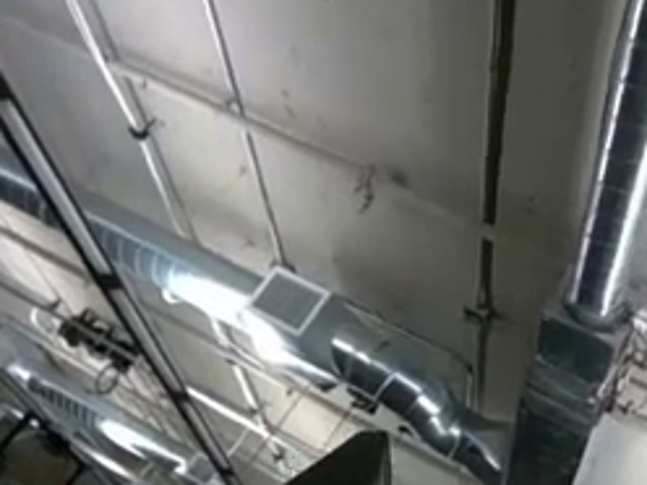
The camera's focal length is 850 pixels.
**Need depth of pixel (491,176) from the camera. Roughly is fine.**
Close to 289cm.

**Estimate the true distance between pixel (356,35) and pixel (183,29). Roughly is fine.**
That's roughly 76cm.

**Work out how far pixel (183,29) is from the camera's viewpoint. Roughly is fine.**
It's about 325cm away.

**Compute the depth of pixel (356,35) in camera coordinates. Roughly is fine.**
It's about 279cm away.

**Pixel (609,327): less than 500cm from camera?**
Yes

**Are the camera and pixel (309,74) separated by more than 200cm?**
Yes

